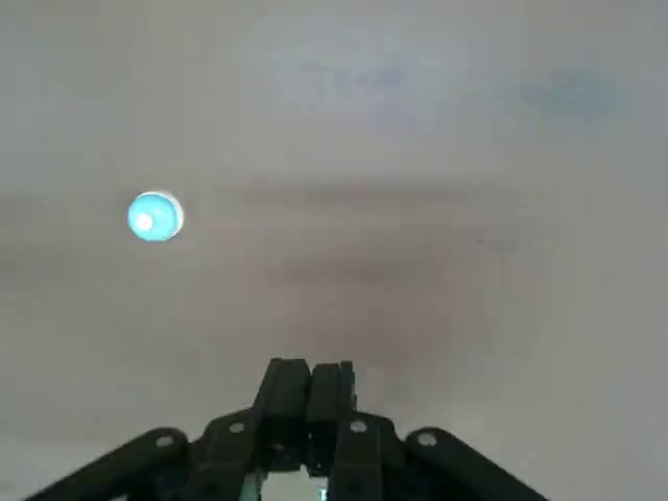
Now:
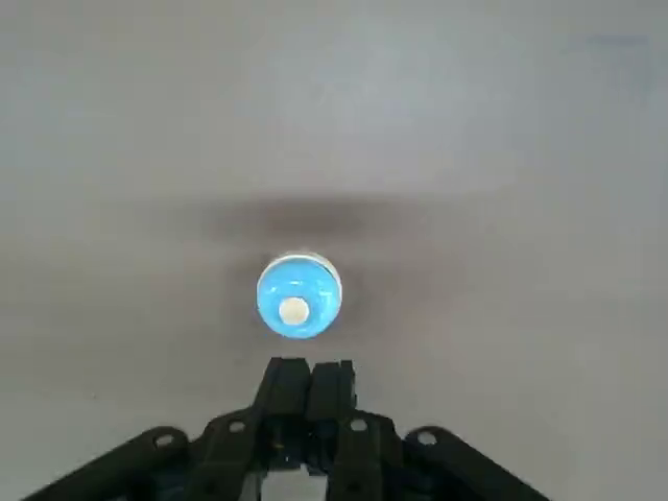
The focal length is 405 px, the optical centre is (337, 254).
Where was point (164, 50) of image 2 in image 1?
[65, 71]
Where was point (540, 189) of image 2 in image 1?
[290, 153]
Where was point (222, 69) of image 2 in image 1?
[100, 82]
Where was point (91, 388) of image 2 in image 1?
[40, 276]
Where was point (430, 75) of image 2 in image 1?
[218, 87]
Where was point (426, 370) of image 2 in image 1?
[239, 264]
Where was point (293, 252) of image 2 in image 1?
[152, 191]
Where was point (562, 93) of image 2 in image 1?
[294, 97]
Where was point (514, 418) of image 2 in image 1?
[296, 295]
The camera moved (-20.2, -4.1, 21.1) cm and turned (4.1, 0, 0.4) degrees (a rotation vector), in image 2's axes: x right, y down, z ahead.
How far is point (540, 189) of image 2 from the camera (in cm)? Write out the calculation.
Match in image 1: (290, 153)
Lens distortion: small
Without the rotation = (290, 153) rotated by (-4.1, 0, -0.4) degrees = (290, 184)
Disparity in x = 290 - 540 = -250 px
Pixels from centre = 290 - 337 = -47 px
Depth = (focal length * move right - pixels from centre * move ahead) / disparity = (405 * (-20.2) - (-47) * 21.1) / (-250) = (-8181 - (-991.7)) / (-250) = -7189.3 / (-250) = 28.8 cm
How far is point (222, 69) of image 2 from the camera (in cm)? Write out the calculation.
Match in image 1: (100, 82)
Lens distortion: small
Without the rotation = (100, 82) rotated by (-4.1, 0, -0.4) degrees = (105, 117)
Disparity in x = 105 - 222 = -117 px
Pixels from centre = 105 - 337 = -232 px
Depth = (focal length * move right - pixels from centre * move ahead) / disparity = (405 * (-20.2) - (-232) * 21.1) / (-117) = (-8181 - (-4895.2)) / (-117) = -3285.8 / (-117) = 28.1 cm
